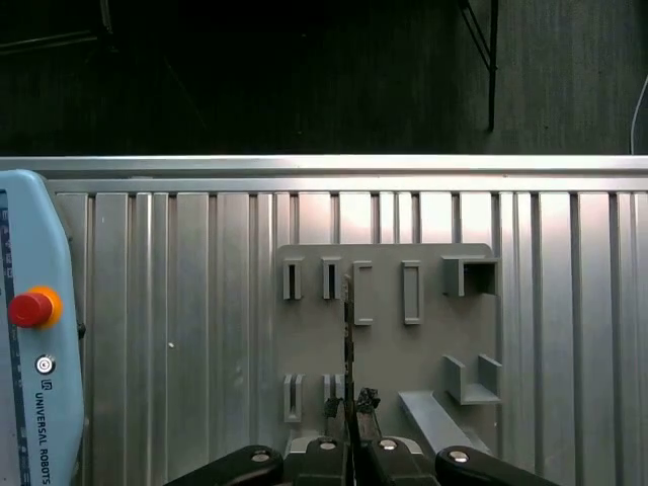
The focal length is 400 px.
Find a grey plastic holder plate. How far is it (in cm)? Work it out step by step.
Location: (410, 324)
Opposite edges: (277, 343), (494, 346)
Size in the image = √((494 − 277)² + (346 − 343)²) = 217 px
Physical size ≈ 20.8 cm
Depth = focal length × physical size / size in the image = 400 × 20.8 / 217 = 38.3 cm
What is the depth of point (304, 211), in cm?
39.2
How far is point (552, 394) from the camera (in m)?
0.387
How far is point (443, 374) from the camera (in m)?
0.382
